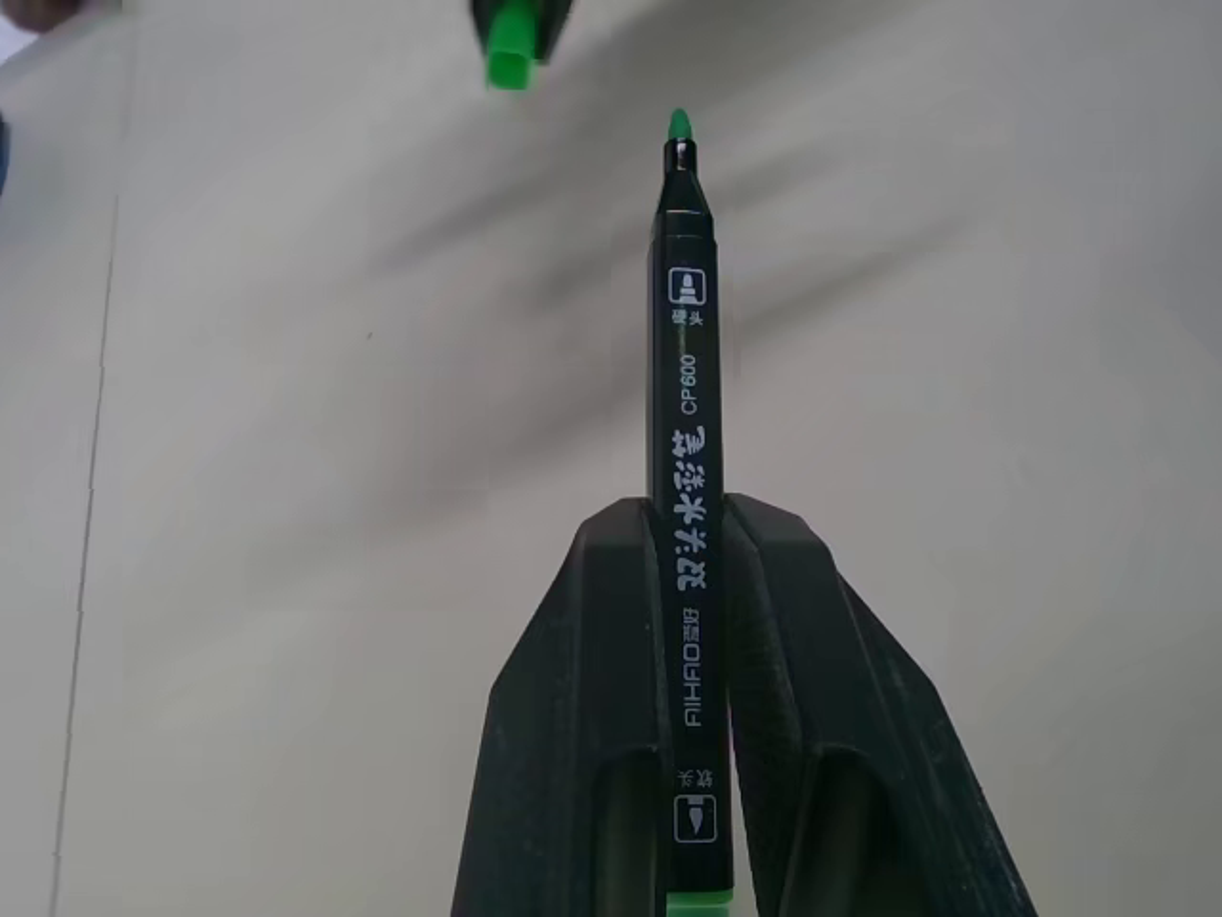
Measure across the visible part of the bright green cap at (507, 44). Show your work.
Actual span ≈ 1.1 cm
Edges: (487, 44), (535, 44)
Apparent span = 535 - 487 = 48 px
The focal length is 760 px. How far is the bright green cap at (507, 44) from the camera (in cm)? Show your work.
Depth = focal length · actual span / apparent span = 760 · 1.1 / 48 = 17.4 cm
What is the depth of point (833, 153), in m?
0.208
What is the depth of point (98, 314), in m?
0.332
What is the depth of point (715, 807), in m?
0.083
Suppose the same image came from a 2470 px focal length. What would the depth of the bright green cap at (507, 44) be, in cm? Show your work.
Depth = focal length · actual span / apparent span = 2470 · 1.1 / 48 = 56.6 cm
